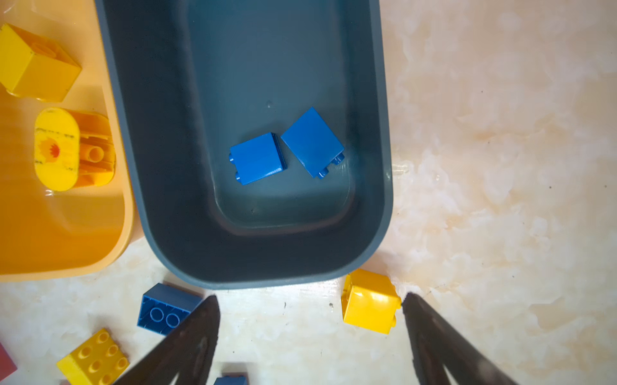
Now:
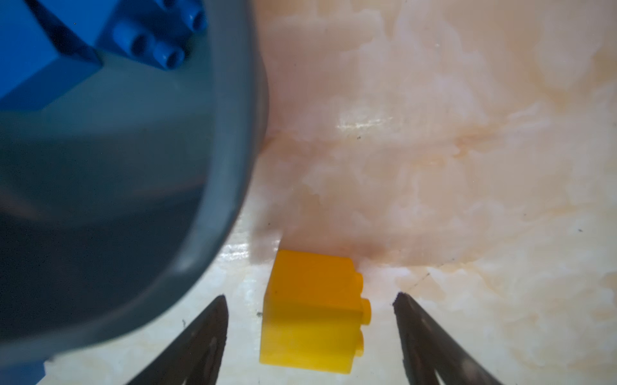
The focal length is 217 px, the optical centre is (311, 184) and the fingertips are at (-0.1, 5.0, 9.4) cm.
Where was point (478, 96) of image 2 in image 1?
[456, 202]
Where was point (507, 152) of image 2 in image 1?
[471, 230]
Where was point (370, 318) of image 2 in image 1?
[400, 304]
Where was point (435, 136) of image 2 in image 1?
[435, 218]
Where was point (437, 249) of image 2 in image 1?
[435, 277]
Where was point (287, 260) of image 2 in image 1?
[356, 272]
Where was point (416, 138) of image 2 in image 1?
[426, 218]
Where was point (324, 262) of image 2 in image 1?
[375, 275]
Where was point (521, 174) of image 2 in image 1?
[479, 241]
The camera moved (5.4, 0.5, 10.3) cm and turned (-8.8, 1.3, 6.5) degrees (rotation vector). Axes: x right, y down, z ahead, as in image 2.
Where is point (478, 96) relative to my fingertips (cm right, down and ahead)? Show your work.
In image 1: (456, 202)
Lens distortion: small, but non-square pixels can throw off triangulation
Depth by eye ≈ 9.0 cm
Right of the camera ≈ 7.0 cm
Down from the camera ≈ -3.5 cm
Offset = (right, down, depth) − fingertips = (7.0, -3.5, 9.0) − (-0.1, 5.0, 9.4) = (7.1, -8.5, -0.4) cm
Between the fingers? no
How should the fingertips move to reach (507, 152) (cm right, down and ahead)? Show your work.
In image 1: (471, 230)
Lens distortion: small
Without the rotation = (471, 230) rotated by (8.8, -1.3, -6.5) degrees = (464, 178)
Shift in x = 464 − 507 = -43 px
Pixels from centre = 464 − 311 = 153 px
Depth = (focal length × move right − pixels from centre × move ahead) / shift = (217 × 5.4 − 153 × 10.3) / (-43) = (1171.8 − 1575.9) / (-43) = -404.1 / (-43) = 9.4 cm
Right of the camera = (x − centre x) × depth / focal length = (507 − 311) × 9.4 / 217 = 8.5 cm
Down from the camera = (y − centre y) × depth / focal length = (152 − 184) × 9.4 / 217 = -1.4 cm
Offset = (right, down, depth) − fingertips = (8.5, -1.4, 9.4) − (-0.1, 5.0, 9.4) = (8.6, -6.4, 0.0) cm
Between the fingers? no
